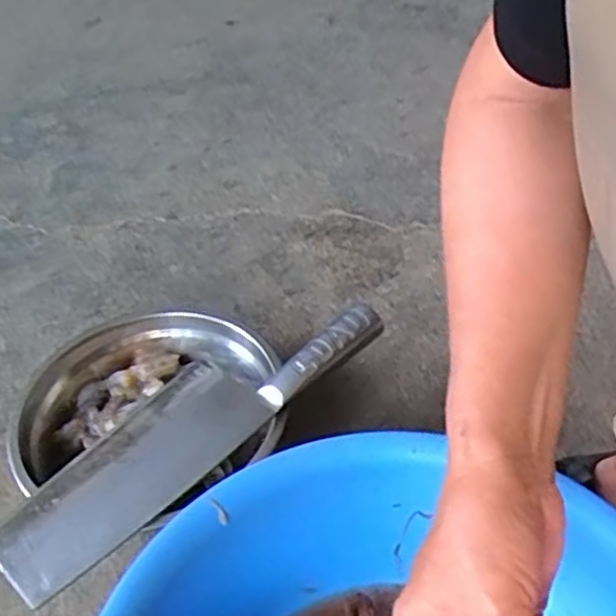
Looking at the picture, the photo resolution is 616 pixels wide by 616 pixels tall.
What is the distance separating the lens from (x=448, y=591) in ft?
0.97

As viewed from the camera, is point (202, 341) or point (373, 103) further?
point (373, 103)

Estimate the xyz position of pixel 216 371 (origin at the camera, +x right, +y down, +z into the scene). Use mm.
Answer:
(-72, 50, 567)

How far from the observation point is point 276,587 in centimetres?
47.1

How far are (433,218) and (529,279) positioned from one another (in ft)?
1.51

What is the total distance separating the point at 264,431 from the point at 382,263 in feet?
0.95

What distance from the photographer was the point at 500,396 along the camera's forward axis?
327mm

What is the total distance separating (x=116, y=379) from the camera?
0.62 m

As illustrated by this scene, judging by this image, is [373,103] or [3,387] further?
[373,103]

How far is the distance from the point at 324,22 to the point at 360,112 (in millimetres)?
286

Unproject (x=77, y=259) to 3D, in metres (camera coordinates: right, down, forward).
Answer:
(-0.252, -0.053, 0.792)

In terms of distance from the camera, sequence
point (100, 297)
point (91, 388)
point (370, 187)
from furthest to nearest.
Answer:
point (370, 187)
point (100, 297)
point (91, 388)

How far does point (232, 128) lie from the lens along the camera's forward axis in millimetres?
977

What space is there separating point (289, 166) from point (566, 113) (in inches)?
21.55

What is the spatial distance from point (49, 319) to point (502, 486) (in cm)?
55.2

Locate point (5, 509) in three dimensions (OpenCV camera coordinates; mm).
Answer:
(-245, 163, 578)

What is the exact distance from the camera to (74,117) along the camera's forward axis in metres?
0.99

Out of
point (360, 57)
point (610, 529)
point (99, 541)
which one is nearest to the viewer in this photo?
point (610, 529)

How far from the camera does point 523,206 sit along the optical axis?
0.36m

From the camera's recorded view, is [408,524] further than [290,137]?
No

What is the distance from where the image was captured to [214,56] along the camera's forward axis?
111.9cm

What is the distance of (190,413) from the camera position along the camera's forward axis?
21.13 inches

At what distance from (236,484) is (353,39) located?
86.9 cm
